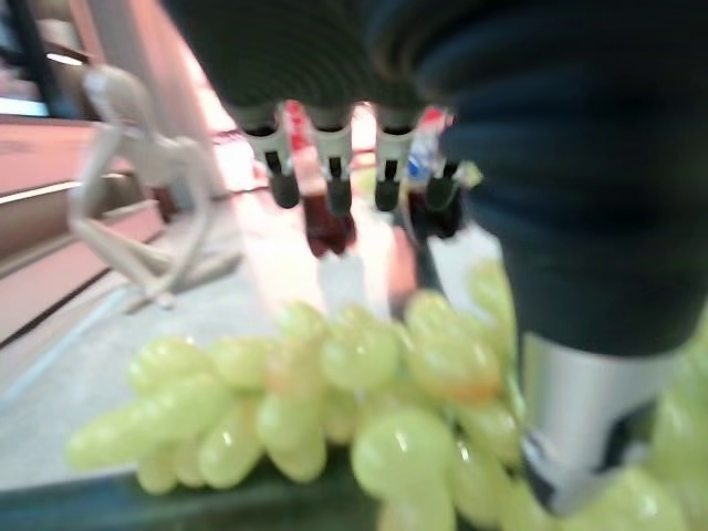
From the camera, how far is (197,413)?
117mm

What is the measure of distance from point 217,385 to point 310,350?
1.47 inches

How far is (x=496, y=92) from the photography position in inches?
1.95

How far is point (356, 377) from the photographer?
10.7 centimetres

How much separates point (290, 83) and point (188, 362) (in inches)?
4.21

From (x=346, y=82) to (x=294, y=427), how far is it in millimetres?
99

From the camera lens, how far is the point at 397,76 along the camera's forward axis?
0.227 feet

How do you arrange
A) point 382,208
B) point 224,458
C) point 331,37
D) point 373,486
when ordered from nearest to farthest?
point 331,37 < point 373,486 < point 224,458 < point 382,208

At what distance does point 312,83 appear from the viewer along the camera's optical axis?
82 mm

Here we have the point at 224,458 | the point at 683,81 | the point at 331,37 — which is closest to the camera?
the point at 683,81

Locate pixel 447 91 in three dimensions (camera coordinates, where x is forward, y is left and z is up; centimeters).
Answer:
(5.7, -1.4, 3.2)

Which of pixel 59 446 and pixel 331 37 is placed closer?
pixel 331 37

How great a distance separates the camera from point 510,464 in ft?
0.309

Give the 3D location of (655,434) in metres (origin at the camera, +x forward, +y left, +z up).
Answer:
(0.084, -0.072, -0.036)

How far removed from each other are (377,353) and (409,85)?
0.074m

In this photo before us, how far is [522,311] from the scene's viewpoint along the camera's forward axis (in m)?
0.056

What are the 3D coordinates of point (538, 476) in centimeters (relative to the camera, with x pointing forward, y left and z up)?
(6.1, -3.1, -3.4)

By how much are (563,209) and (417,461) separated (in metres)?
0.075

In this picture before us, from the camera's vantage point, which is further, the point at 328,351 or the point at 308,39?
the point at 328,351

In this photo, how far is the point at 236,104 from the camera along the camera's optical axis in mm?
89

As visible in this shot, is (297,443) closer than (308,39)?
No

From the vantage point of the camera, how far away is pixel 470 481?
96 mm
